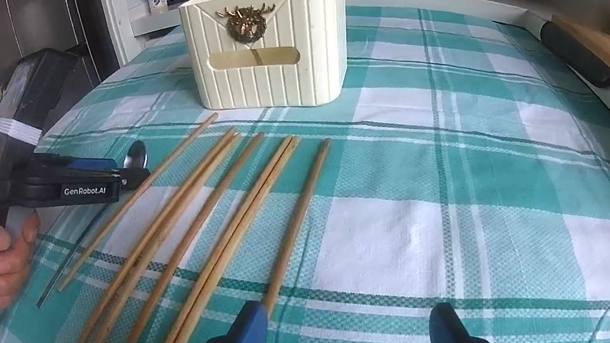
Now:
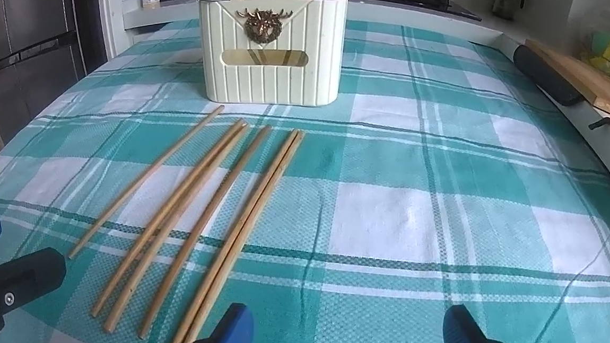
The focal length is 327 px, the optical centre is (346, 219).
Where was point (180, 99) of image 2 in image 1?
[175, 109]
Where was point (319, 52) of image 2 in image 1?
[311, 46]
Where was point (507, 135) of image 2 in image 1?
[536, 125]
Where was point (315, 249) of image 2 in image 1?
[297, 283]
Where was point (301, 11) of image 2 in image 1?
[284, 4]
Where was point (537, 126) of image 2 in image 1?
[570, 113]
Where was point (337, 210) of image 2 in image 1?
[327, 233]
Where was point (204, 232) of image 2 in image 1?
[181, 264]
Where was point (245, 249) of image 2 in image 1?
[221, 283]
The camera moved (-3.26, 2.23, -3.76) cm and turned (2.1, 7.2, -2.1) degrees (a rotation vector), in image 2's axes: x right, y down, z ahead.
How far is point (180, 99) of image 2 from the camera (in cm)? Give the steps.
Match in image 1: (175, 109)
Lens distortion: too large to triangulate
Depth by eye ≈ 35.6 cm
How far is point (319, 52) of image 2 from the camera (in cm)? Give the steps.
Match in image 1: (311, 46)
Lens distortion: too large to triangulate
Depth by eye ≈ 30.8 cm
